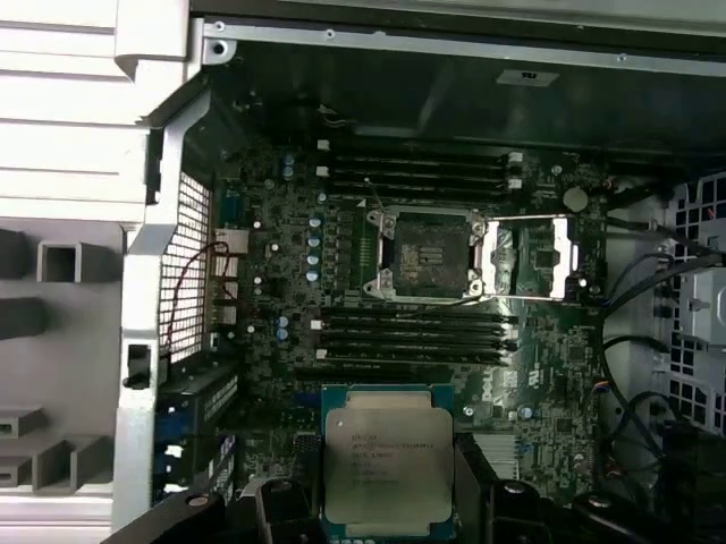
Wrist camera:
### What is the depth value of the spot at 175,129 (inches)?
8.4 in.

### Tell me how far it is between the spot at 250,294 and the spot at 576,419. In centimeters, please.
27.7 cm.

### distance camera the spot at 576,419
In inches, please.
14.1 in.

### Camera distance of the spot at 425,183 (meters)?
0.353 m.

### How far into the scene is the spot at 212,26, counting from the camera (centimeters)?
20.1 cm.

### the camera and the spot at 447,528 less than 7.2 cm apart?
No.

